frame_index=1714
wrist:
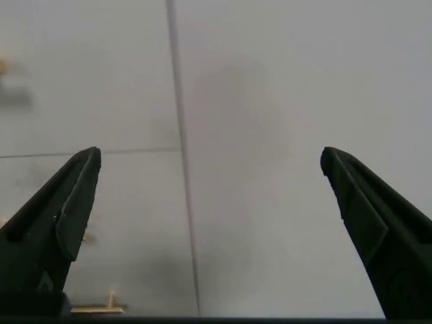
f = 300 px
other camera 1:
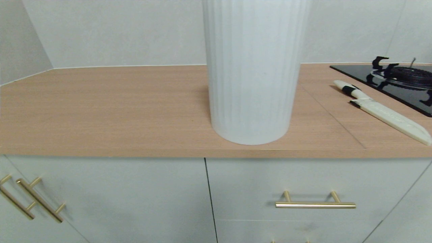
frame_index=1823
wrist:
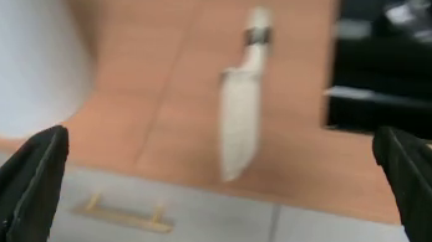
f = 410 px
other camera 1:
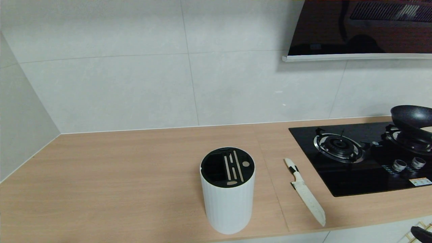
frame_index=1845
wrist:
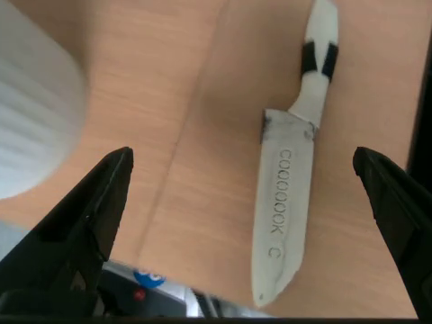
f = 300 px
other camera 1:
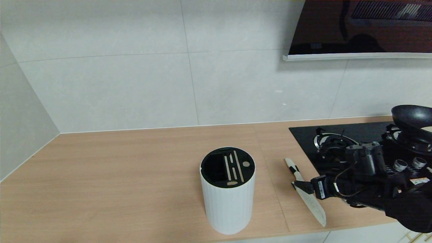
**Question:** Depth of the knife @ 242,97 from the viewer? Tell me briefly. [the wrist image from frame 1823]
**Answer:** Looks like 0.471 m.

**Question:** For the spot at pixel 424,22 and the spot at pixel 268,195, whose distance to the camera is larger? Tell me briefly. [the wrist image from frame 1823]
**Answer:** The spot at pixel 424,22, by depth.

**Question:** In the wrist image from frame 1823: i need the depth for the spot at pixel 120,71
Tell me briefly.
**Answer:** Depth: 0.521 m.

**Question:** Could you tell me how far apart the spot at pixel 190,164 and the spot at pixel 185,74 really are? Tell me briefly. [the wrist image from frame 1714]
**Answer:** Close to 0.103 m.

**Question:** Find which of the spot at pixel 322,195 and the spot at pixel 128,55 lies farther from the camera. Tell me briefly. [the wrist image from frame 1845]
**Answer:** It's the spot at pixel 128,55.

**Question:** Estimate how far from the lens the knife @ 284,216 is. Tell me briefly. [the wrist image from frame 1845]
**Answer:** Estimated at 0.237 m.

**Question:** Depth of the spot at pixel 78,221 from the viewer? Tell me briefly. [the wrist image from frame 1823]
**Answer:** Somewhere near 0.714 m.

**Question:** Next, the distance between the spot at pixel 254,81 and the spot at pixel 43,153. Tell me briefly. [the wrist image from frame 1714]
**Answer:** They're about 0.218 m apart.

